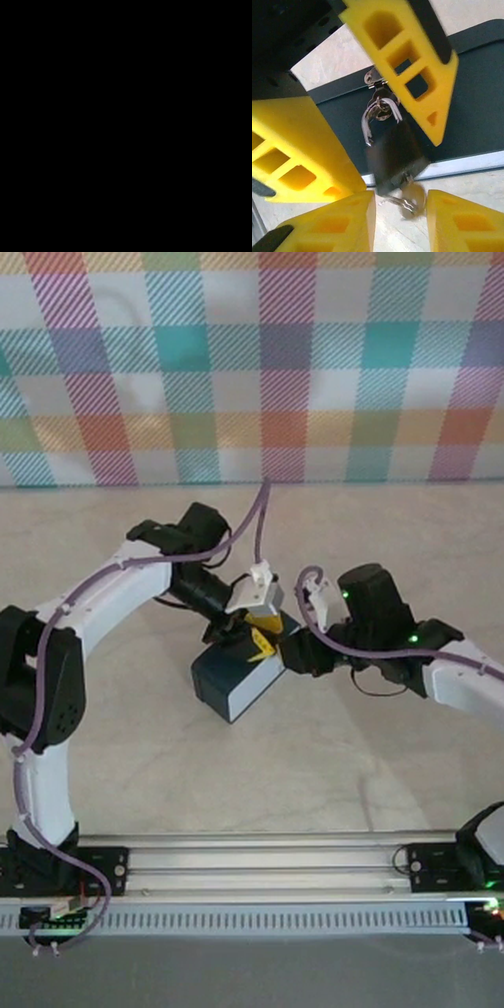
If I want the fingers aimed exactly at the dark-blue box @ (483, 97), how do I shift them without going forward?
=> Right: 4.5 cm; up: 3.2 cm
Quick one: gripper-relative move to the small dark padlock @ (394, 152), all three components?
=> Left: 0.3 cm; up: 0.9 cm; forward: 2.3 cm
What's the approach distance from the fingertips to the dark-blue box @ (483, 97)?
=> 4.3 cm
